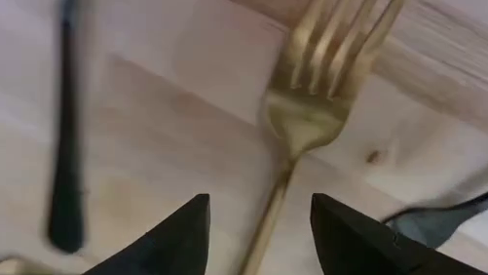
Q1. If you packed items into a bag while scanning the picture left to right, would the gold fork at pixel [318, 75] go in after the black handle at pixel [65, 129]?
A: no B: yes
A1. B

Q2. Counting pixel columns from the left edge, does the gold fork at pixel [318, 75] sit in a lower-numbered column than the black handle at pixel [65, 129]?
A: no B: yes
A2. A

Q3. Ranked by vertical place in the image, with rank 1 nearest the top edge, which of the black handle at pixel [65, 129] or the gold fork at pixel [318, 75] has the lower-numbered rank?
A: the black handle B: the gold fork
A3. B

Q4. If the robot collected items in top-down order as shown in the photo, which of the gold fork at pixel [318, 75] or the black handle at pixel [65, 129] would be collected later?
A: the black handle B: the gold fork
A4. A

